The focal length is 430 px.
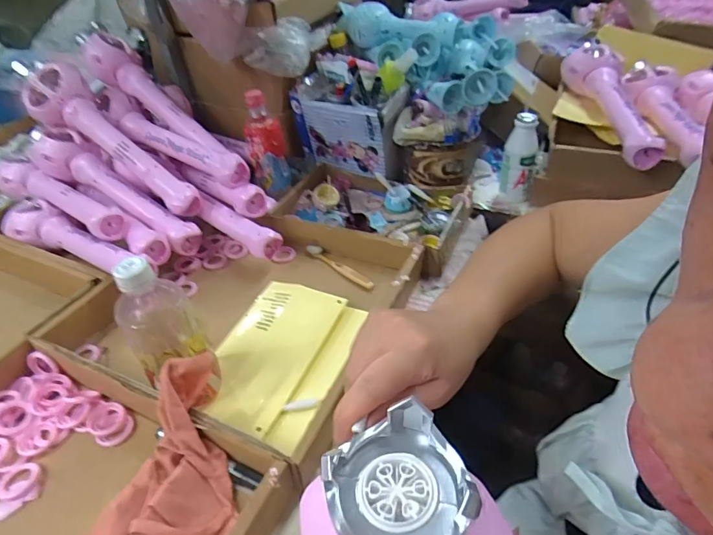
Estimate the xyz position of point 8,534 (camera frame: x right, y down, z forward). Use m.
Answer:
(-0.314, 0.241, 0.377)

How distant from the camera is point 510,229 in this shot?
42.3cm

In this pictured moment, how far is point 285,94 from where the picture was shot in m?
0.755

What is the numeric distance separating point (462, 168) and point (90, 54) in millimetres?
652

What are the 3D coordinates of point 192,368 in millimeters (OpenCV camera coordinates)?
(-159, 97, 409)

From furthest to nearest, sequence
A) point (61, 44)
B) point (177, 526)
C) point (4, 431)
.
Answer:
1. point (61, 44)
2. point (4, 431)
3. point (177, 526)

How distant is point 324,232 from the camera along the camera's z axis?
66.1 centimetres

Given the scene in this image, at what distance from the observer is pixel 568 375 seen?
0.996 metres

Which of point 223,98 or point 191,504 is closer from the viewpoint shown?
point 191,504

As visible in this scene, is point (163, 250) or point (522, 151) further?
point (522, 151)

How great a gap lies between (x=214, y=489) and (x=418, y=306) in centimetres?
32.6

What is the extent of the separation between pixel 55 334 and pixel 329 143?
0.508m

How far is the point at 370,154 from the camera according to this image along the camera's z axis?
749 mm

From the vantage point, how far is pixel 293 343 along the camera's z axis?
1.741ft

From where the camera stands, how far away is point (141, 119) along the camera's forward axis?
27.77 inches

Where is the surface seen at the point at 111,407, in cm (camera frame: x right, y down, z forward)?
(-27.0, 15.4, 46.4)

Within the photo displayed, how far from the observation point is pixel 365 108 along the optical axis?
26.79 inches

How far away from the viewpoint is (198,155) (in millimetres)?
648

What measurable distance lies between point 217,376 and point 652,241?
408 mm

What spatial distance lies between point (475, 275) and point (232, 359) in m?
0.305

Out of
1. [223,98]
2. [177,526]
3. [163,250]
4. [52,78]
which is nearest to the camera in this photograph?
[177,526]

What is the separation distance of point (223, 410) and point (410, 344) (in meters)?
0.280

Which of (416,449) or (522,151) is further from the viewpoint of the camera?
(522,151)
